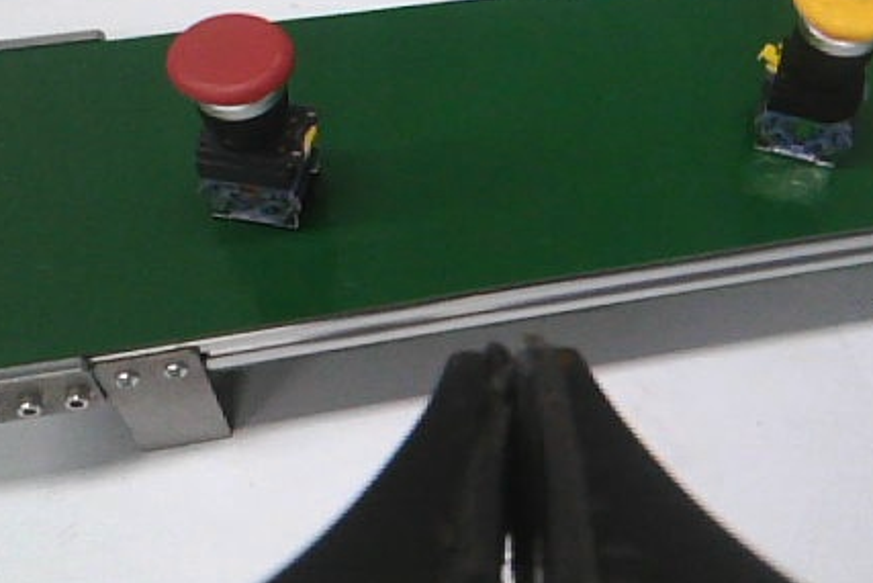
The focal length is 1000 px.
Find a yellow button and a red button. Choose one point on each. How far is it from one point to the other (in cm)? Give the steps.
Yellow button: pixel (853, 1), depth ≈ 34.0 cm
Red button: pixel (232, 58), depth ≈ 31.4 cm
Offset in the image plane ≈ 20.4 cm
Depth offset = 34.0 − 31.4 = 2.6 cm
Distance = √(offset in the image plane² + depth offset²) = √(20.4² + 2.6²) = 20.6 cm
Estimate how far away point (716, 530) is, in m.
0.079
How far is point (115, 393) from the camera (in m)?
0.340
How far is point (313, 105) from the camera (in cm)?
39.7
